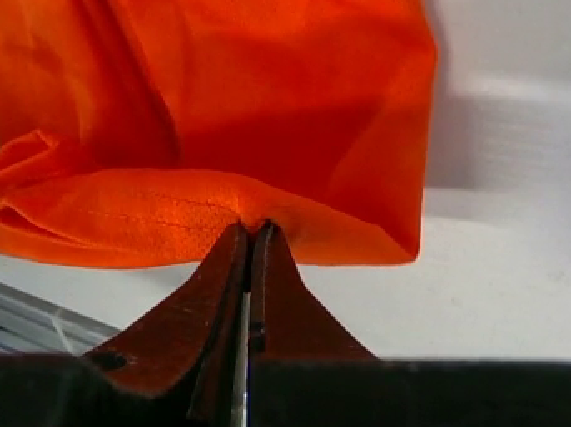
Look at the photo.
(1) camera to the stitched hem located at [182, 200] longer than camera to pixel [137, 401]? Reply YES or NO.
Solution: YES.
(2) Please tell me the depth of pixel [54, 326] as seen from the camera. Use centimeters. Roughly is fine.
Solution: It's about 43 cm away.
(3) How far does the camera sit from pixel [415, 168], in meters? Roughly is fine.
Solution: About 0.19 m from the camera.
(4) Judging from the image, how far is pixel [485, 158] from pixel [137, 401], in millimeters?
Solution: I get 157 mm.
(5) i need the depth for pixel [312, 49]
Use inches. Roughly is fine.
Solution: It's 7 in away.
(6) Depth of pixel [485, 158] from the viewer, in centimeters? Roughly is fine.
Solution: Around 18 cm.
